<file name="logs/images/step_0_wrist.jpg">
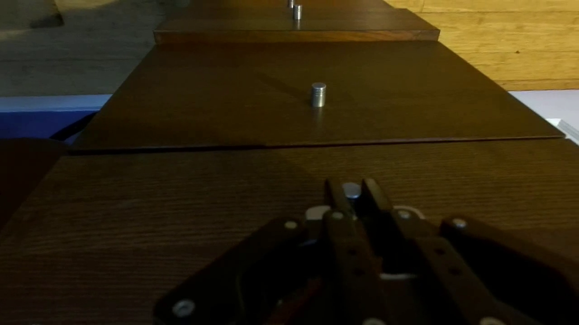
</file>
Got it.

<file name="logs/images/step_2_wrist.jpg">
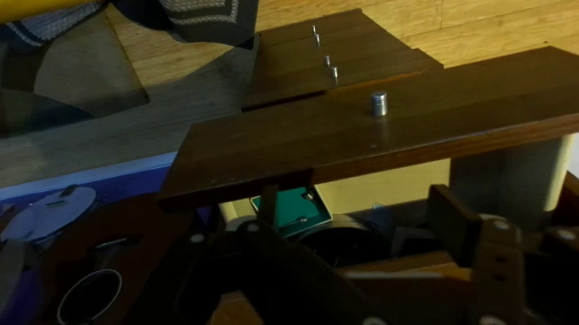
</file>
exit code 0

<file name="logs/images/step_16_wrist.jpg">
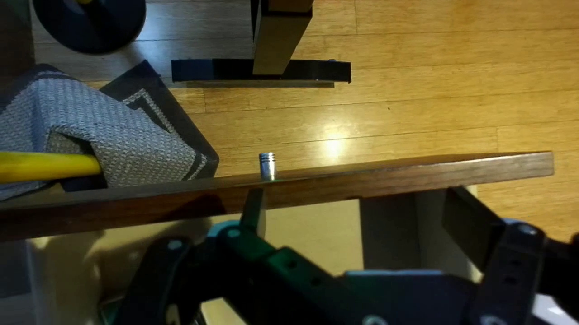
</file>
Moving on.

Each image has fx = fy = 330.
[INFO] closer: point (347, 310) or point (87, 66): point (347, 310)
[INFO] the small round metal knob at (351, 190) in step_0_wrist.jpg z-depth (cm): 16.1
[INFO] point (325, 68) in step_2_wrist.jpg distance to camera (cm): 67.3
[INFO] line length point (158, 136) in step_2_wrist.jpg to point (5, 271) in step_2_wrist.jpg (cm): 72.2
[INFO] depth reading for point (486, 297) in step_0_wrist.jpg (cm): 7.6
